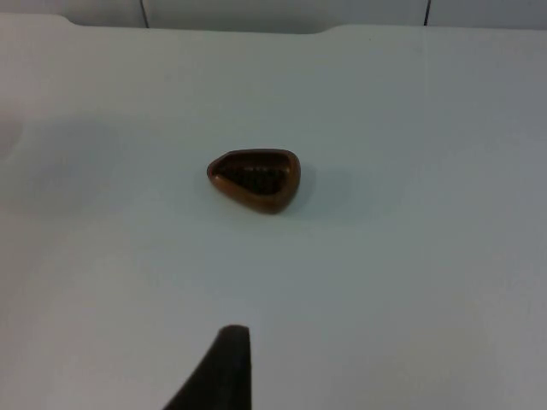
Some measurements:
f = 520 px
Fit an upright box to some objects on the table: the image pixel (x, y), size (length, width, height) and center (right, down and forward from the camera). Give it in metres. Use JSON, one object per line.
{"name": "brown wooden bowl", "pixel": [266, 180], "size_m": [0.090, 0.069, 0.024], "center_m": [-0.019, -0.024, 0.524]}

